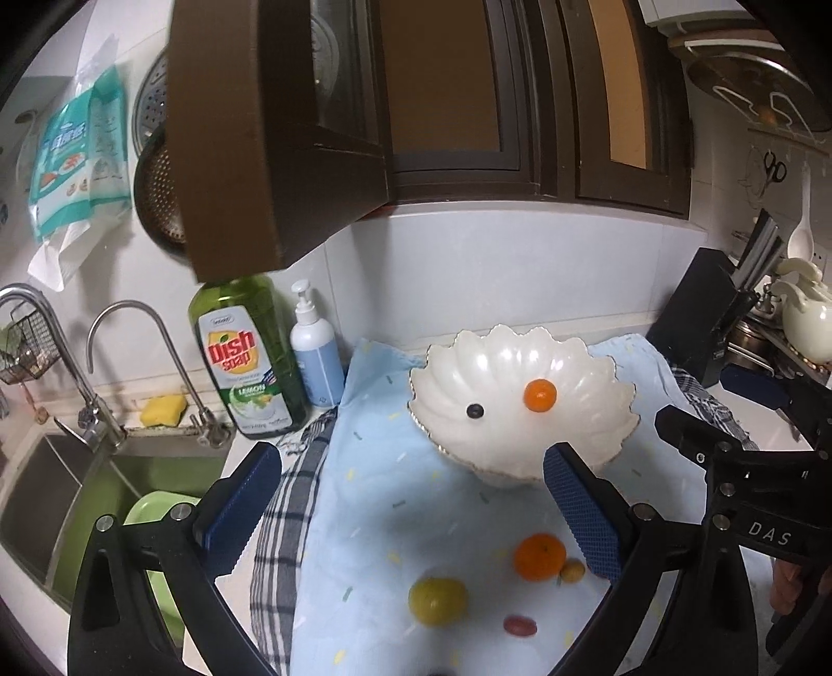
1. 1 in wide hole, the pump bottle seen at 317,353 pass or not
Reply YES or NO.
NO
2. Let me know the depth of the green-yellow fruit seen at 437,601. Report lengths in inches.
7.3 in
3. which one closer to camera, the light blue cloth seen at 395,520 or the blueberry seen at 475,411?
the light blue cloth
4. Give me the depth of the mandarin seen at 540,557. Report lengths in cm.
21.5 cm
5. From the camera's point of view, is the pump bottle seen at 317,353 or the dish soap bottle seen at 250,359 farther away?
the pump bottle
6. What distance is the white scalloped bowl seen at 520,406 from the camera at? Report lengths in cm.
41.5 cm
